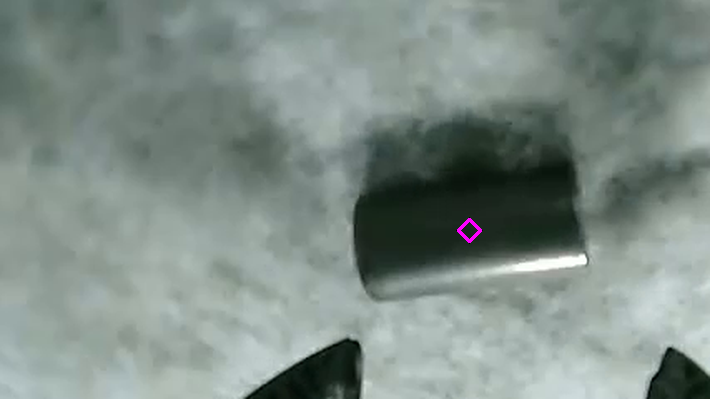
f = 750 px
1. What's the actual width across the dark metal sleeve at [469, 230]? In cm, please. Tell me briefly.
It's about 1.8 centimeters across.
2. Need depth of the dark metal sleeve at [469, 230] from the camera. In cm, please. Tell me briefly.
Roughly 11.9 centimeters.
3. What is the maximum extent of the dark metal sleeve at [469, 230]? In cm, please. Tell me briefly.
Probably 3.6 centimeters.
